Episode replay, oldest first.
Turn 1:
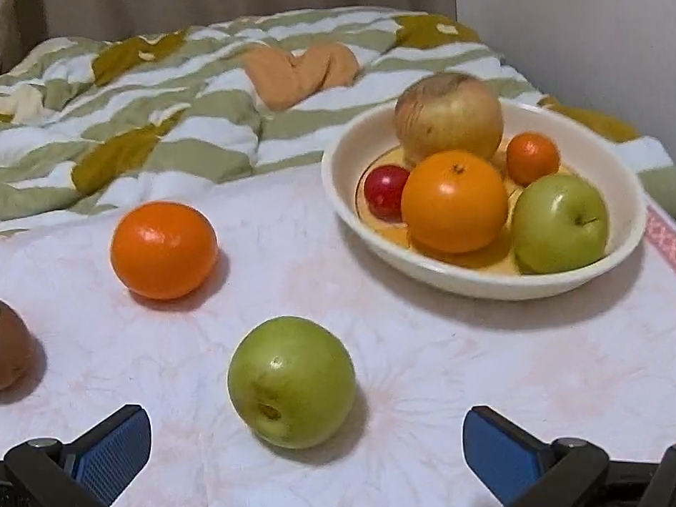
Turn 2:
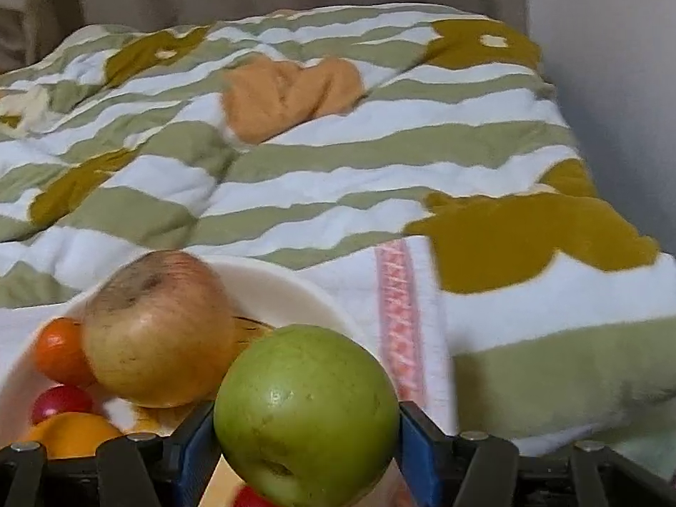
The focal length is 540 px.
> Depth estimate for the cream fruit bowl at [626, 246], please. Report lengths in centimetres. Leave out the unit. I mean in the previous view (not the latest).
24.2
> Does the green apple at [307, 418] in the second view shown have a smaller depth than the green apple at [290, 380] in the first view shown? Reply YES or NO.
YES
